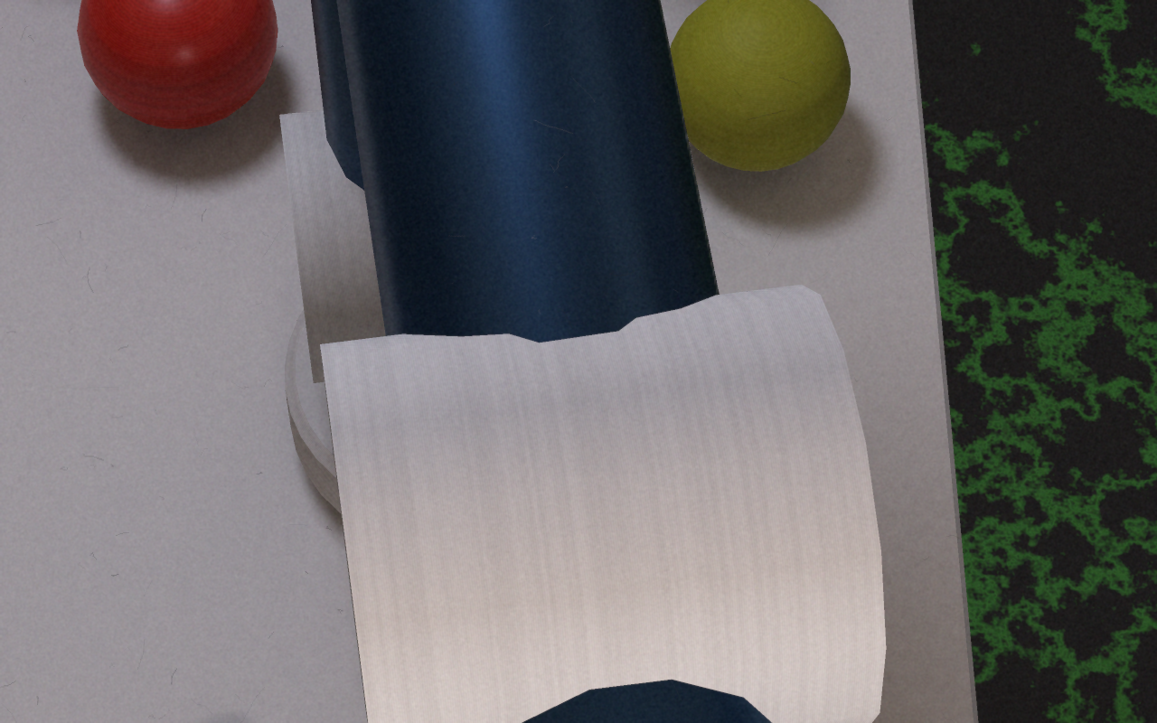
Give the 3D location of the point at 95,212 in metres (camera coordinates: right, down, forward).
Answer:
(-0.183, -0.056, 1.060)

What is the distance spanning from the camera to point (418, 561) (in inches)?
19.68

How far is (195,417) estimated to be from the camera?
1016 millimetres

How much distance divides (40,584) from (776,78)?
1.049 ft

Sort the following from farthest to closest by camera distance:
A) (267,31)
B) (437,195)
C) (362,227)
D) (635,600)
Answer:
(267,31)
(362,227)
(437,195)
(635,600)

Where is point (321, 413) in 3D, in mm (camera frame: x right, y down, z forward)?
(-90, 18, 978)

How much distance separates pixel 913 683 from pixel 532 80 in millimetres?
468

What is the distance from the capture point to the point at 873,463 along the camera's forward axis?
3.319 feet

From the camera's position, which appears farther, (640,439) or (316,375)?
(316,375)

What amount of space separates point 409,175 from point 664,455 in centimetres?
8.7

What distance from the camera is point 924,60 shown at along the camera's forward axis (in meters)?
2.203

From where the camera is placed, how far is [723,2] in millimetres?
1036

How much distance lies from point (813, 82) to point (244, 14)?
21.2cm

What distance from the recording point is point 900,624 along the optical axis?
980 millimetres

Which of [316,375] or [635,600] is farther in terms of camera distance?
[316,375]

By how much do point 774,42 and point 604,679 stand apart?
545 mm

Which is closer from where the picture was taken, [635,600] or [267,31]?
[635,600]

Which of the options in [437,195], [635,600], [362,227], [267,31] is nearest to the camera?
[635,600]

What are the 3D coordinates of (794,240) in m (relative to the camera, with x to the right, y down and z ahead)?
(0.082, -0.046, 1.059)

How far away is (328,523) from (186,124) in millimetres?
168

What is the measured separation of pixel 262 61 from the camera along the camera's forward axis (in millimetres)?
1051

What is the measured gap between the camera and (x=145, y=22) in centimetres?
102.6

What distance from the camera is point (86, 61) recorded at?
1.049 meters
